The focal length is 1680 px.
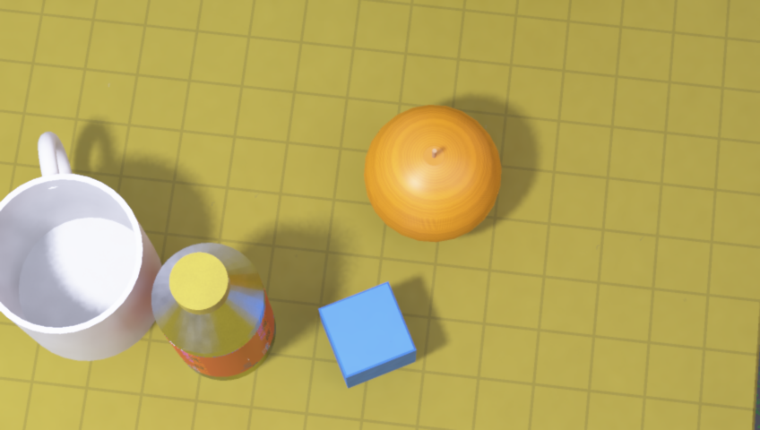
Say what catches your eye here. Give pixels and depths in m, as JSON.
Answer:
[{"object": "mug", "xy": [74, 262], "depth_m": 0.998}]

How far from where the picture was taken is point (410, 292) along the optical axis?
0.996m

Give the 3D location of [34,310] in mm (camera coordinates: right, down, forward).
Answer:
(-203, 56, 991)

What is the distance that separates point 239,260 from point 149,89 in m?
0.180

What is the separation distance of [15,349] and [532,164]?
1.071ft

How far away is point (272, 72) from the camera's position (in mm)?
1031

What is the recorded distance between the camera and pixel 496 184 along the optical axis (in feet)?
3.150

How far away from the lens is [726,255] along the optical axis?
3.281 feet

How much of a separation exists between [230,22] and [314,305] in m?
0.185

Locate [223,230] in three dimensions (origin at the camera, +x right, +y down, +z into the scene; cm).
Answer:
(-9.4, 0.9, 100.6)

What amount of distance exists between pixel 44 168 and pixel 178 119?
115mm

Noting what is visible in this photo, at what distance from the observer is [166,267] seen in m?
0.896

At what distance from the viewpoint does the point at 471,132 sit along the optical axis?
0.953 m

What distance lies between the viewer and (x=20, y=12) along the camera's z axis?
104.2 cm

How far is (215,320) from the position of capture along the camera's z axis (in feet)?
2.868

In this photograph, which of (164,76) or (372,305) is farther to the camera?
(164,76)
